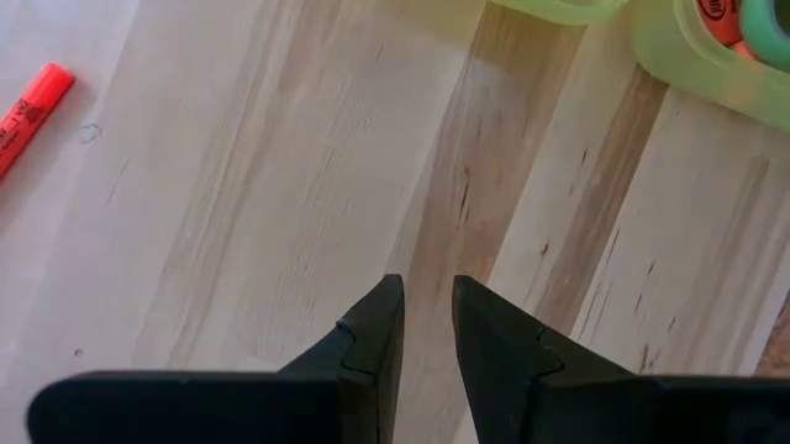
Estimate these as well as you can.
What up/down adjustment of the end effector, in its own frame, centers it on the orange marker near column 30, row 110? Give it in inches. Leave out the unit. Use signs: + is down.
-1.8
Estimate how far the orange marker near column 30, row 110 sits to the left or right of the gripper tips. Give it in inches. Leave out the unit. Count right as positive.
-6.2
